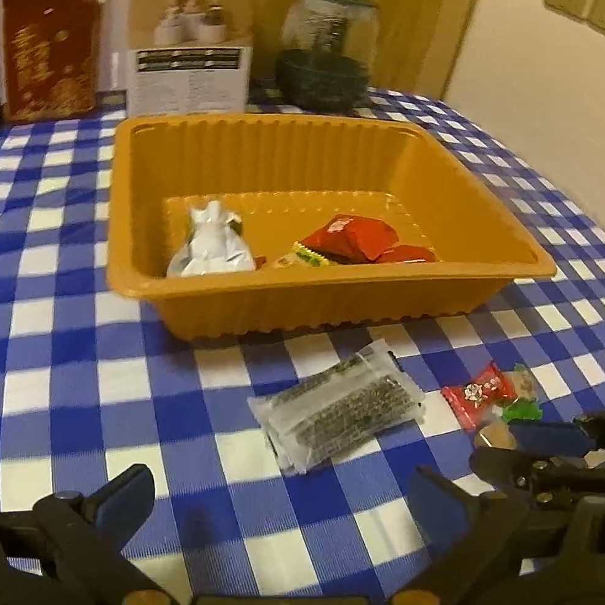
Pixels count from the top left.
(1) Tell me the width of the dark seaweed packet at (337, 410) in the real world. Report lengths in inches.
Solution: 1.7 inches
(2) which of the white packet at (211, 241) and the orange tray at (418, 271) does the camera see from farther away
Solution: The white packet
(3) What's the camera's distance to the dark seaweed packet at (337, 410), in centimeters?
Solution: 22.3 centimeters
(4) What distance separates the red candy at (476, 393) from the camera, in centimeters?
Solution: 25.1 centimeters
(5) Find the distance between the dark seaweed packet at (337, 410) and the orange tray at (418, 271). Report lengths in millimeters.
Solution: 84 millimeters
